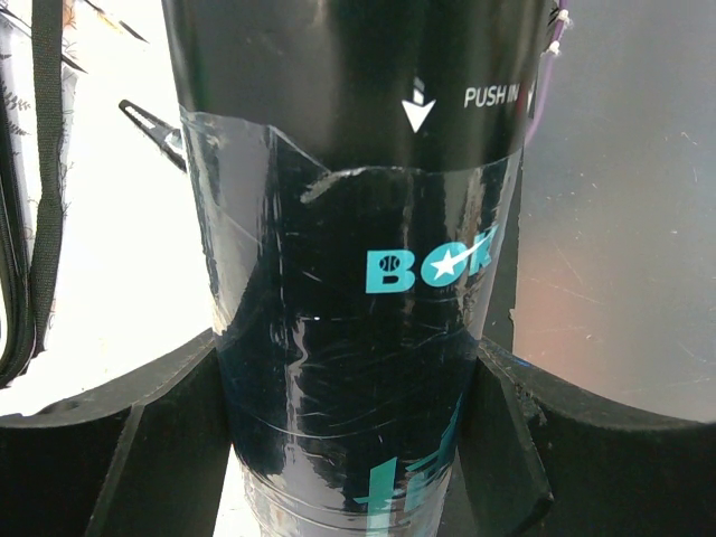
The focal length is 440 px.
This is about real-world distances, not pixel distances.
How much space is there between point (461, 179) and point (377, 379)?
0.04m

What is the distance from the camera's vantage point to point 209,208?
0.252 ft

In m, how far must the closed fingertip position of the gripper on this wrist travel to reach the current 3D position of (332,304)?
0.08

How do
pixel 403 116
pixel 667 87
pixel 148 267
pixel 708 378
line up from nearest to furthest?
pixel 403 116 < pixel 148 267 < pixel 708 378 < pixel 667 87

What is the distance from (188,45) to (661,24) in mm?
565

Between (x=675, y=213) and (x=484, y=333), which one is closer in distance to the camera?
(x=484, y=333)

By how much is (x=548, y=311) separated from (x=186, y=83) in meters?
0.37

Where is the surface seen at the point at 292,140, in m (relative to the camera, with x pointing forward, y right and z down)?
(0.060, -0.008, -0.018)

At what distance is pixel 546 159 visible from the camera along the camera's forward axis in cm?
39.9

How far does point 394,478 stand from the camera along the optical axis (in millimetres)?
100

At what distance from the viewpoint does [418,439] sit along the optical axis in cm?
9.6

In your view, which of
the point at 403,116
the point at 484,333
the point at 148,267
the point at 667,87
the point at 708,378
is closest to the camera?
the point at 403,116

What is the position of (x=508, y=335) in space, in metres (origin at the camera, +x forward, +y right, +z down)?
(0.366, 0.133, 0.052)

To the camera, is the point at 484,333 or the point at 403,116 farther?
the point at 484,333

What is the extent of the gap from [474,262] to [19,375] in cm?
33.1

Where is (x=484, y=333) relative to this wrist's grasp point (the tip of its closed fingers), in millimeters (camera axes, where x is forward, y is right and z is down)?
(213, 114, 33)

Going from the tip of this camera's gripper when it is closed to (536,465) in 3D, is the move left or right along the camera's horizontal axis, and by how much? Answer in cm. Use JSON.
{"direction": "right", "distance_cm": 3.3}

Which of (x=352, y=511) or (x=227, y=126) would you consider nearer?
(x=227, y=126)

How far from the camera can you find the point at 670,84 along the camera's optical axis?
0.44 m

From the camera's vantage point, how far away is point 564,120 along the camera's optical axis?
1.344 ft

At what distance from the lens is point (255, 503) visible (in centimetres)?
12.4

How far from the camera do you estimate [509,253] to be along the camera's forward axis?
378mm

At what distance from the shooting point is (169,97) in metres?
0.35

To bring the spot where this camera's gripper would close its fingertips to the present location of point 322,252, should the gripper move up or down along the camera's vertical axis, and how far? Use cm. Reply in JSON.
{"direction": "up", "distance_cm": 2.1}

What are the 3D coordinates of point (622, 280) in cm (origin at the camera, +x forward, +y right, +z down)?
(39.3, 24.7, 0.7)

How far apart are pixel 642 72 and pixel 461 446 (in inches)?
18.95
